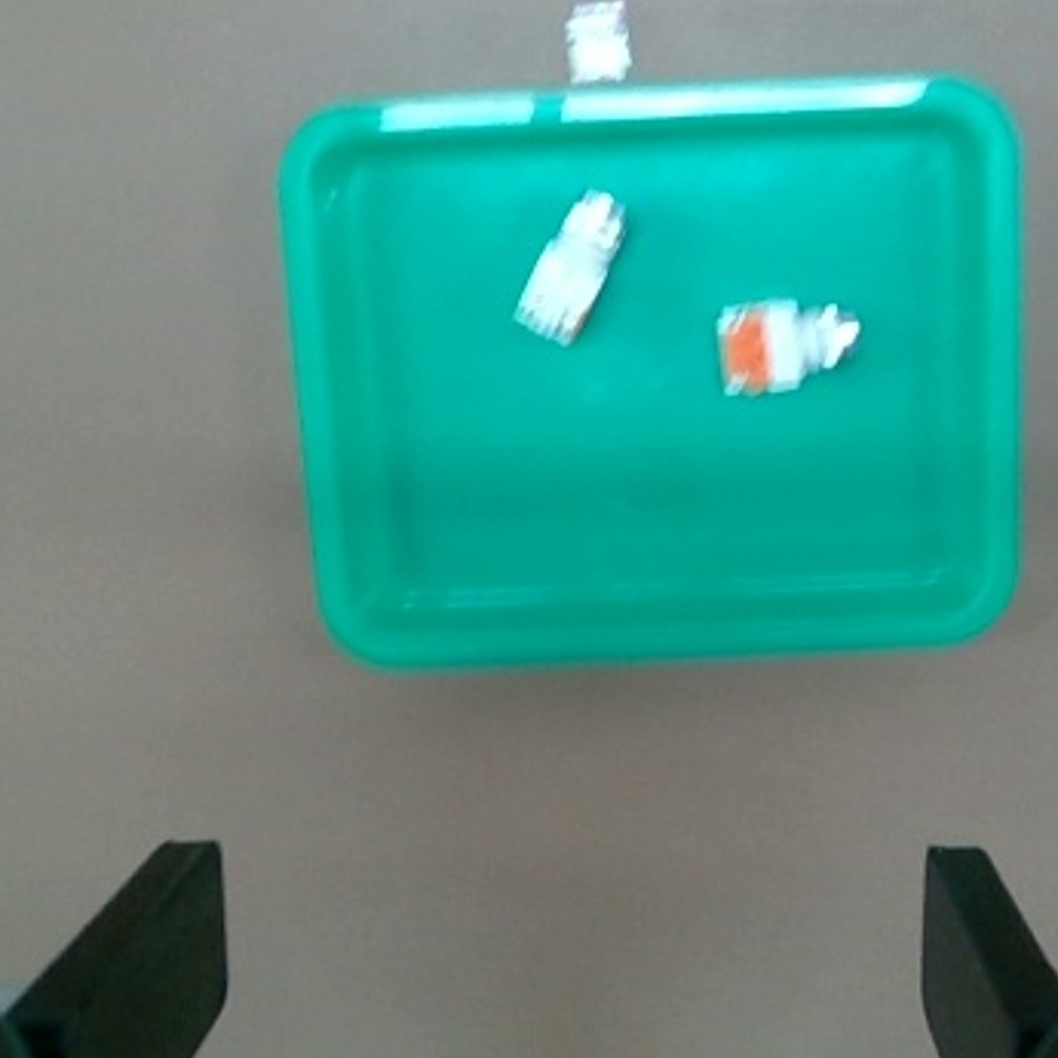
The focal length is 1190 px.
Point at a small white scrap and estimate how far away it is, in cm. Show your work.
Pixel: (599, 44)
Opposite edges: (594, 1), (601, 80)
Apparent span = √((601 - 594)² + (80 - 1)²) = 79 px
True span ≈ 3.6 cm
Depth = focal length · true span / apparent span = 1190 · 3.6 / 79 = 54.2 cm
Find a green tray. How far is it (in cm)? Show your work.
Pixel: (645, 630)
Opposite edges: (296, 391), (1022, 353)
Apparent span = √((1022 - 296)² + (391 - 353)²) = 727 px
True span ≈ 33.0 cm
Depth = focal length · true span / apparent span = 1190 · 33.0 / 727 = 54.0 cm
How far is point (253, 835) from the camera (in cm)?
61.8
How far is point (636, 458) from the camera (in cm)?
57.5
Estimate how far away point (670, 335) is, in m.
0.563
